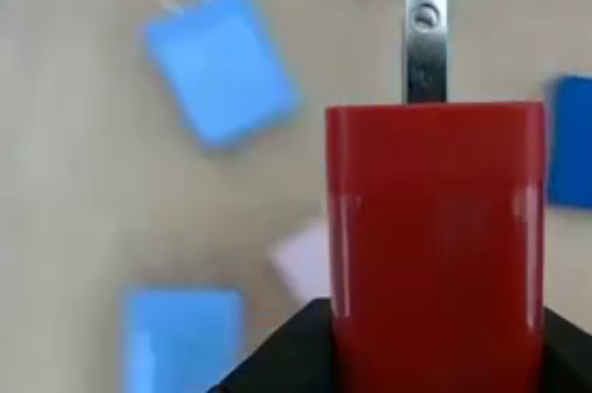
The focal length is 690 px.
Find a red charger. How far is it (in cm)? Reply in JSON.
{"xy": [432, 163], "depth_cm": 8.2}
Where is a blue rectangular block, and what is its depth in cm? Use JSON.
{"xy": [590, 101], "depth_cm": 32.6}
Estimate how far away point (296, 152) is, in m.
0.311
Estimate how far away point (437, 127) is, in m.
0.082
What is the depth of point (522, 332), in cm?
8.3
